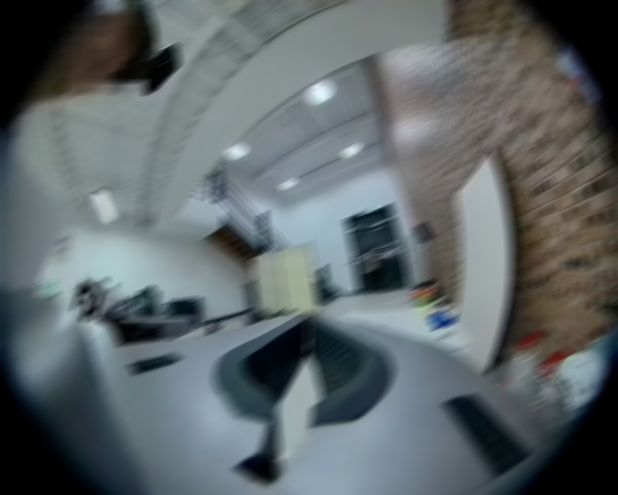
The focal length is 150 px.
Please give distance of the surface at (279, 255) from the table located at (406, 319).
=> about 3.02 m
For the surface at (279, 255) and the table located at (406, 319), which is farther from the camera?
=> the surface at (279, 255)
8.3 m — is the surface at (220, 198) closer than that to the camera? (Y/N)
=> Y
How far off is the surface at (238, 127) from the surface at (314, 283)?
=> about 2.84 m
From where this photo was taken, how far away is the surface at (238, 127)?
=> about 1.06 m
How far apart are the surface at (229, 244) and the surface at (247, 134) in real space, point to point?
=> about 3.70 m
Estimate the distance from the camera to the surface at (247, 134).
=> about 3.98 m
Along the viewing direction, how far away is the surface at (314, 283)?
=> about 3.00 m
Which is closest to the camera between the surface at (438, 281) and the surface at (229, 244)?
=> the surface at (438, 281)
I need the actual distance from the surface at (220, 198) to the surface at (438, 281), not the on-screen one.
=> about 5.73 m
